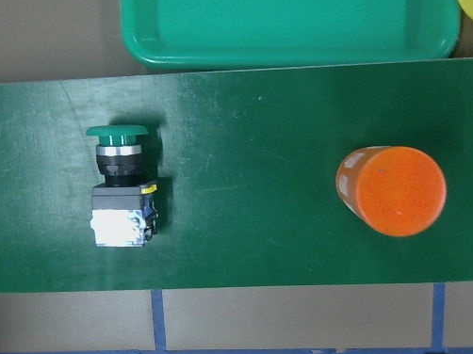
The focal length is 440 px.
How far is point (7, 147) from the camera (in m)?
0.305
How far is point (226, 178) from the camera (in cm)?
30.1
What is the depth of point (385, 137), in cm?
29.1
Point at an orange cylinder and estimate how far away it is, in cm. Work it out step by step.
Position in the image: (392, 190)
Edges: (391, 146), (391, 235)
Apparent size = 235 - 146 = 89 px
Actual size ≈ 4.4 cm
Depth = focal length * actual size / apparent size = 440 * 4.4 / 89 = 21.8 cm
